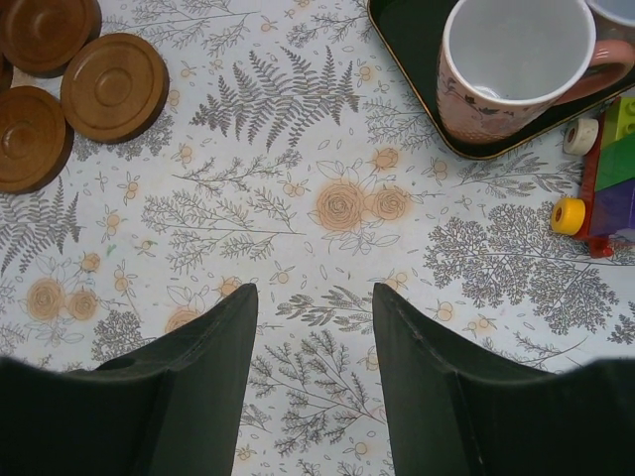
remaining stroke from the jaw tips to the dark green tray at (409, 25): 11 inches
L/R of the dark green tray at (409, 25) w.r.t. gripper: right
